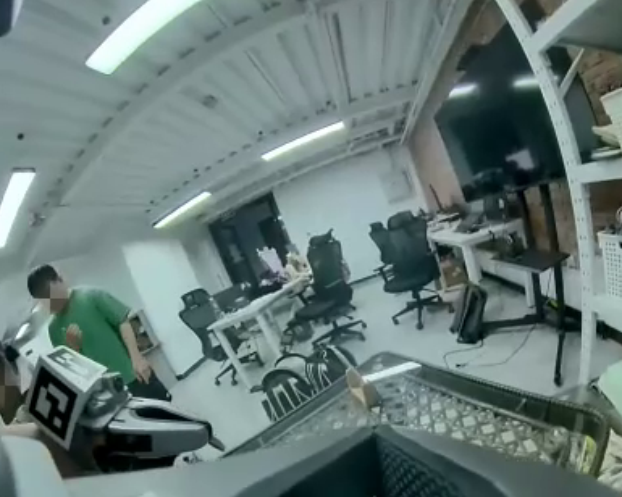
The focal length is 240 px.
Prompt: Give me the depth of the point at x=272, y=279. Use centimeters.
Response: 332.9

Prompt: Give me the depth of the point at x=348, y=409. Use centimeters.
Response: 50.2

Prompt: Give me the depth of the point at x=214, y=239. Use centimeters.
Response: 549.0

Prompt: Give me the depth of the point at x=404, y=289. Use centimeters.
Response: 216.6

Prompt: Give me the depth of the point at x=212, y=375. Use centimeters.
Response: 317.6

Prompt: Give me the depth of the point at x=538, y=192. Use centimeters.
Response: 133.9

